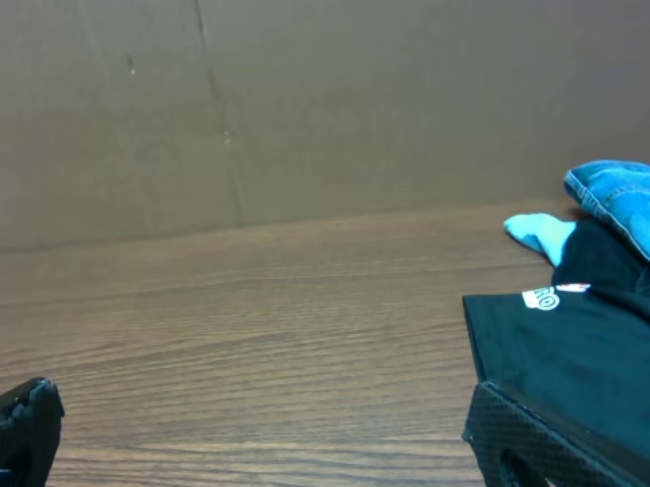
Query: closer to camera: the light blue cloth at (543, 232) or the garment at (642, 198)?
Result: It looks like the garment is nearer.
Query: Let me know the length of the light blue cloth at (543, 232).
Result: Roughly 6.7 centimeters.
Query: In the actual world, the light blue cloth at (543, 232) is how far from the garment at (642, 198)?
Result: I get 8.8 centimeters.
